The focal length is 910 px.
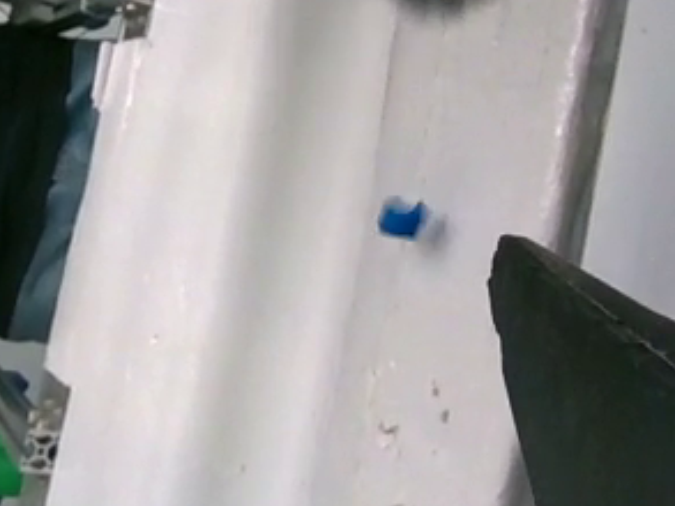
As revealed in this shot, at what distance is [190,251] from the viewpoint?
2.066 ft

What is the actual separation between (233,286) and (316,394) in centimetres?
11.7

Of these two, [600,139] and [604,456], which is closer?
[604,456]

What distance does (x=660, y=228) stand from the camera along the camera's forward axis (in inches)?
12.27

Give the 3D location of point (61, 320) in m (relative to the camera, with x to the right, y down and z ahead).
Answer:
(-0.260, 0.064, 0.843)

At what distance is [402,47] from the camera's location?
460 millimetres

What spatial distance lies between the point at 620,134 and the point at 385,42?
181mm

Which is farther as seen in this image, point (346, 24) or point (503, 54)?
point (346, 24)

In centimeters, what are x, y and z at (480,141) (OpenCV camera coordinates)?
(6.0, -4.8, 38.5)

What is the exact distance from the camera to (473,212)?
38.2cm

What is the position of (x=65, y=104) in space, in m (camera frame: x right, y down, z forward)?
(-0.309, -0.168, 0.996)

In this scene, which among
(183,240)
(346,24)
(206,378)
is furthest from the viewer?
(183,240)

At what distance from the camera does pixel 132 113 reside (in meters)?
0.773

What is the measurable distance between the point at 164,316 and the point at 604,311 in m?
0.562

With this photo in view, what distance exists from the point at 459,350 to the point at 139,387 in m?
0.349

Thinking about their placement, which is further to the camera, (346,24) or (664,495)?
(346,24)

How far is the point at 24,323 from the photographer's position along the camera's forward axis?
0.970m

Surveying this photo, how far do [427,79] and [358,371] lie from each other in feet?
0.473

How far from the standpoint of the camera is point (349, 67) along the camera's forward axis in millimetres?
504

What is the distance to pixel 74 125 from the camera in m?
0.985

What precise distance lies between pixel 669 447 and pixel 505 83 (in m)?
0.303

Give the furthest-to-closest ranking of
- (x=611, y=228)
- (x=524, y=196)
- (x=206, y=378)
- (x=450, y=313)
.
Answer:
(x=206, y=378)
(x=450, y=313)
(x=524, y=196)
(x=611, y=228)

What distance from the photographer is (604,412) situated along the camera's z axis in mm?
105
